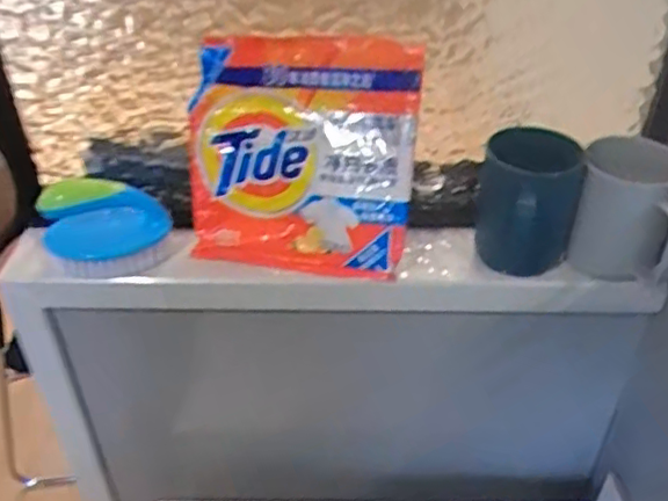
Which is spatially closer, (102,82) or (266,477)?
(102,82)

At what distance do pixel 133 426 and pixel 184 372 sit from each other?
0.333 feet

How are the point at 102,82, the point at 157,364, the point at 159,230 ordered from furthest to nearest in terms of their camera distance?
the point at 157,364 → the point at 159,230 → the point at 102,82

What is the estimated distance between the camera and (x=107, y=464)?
74.9 cm

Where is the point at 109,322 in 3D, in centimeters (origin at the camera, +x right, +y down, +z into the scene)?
(-20.3, 6.6, 62.1)

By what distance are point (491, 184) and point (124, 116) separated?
0.31 metres

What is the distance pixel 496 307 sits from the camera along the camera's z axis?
0.62 metres

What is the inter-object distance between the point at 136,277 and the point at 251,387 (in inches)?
6.43

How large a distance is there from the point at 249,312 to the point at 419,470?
30.8 cm

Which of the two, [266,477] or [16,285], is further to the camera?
[266,477]

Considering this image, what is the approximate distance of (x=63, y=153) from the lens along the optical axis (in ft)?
1.96

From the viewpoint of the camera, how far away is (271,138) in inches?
22.03

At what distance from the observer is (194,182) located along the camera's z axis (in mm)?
600

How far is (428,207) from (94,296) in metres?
0.31

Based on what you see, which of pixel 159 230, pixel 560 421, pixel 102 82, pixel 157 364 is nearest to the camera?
pixel 102 82

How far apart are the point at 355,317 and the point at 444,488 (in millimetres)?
295

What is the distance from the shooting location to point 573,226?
1.884 ft

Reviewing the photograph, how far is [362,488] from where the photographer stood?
2.603 feet

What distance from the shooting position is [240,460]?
29.76 inches

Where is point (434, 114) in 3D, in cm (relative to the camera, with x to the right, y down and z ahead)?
(8.4, -11.4, 57.2)

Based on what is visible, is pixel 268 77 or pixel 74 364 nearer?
pixel 268 77

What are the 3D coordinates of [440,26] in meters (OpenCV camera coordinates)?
(0.079, -0.168, 0.512)

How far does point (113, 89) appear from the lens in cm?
53.3
